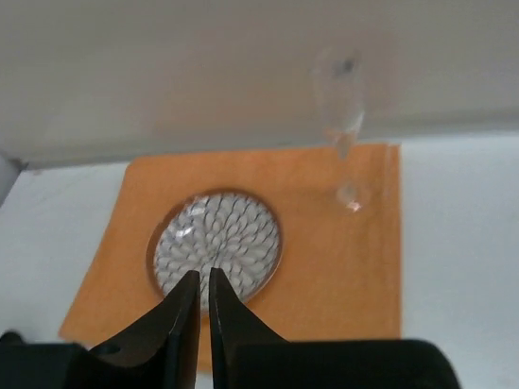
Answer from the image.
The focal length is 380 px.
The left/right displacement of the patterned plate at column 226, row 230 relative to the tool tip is 0.02 meters right.
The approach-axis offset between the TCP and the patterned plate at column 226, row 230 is 0.27 meters.
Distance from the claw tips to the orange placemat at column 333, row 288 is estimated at 0.35 meters.
